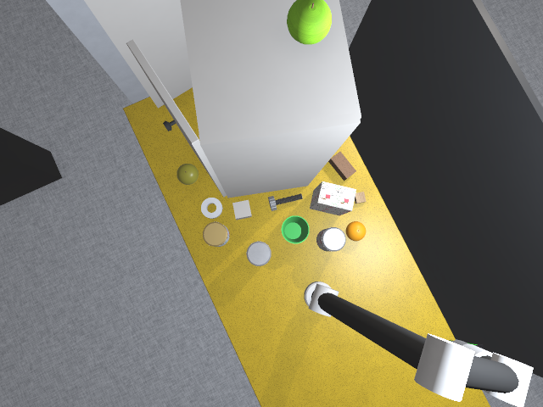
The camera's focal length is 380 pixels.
Please tell me the depth of the spot at pixel (x=218, y=224) as seen from the camera.
about 114.0cm
How far is the can seen at (x=215, y=234) from the box seen at (x=342, y=165)?
about 46.6cm
What's the camera's distance to the box seen at (x=342, y=165)?
about 124.6cm
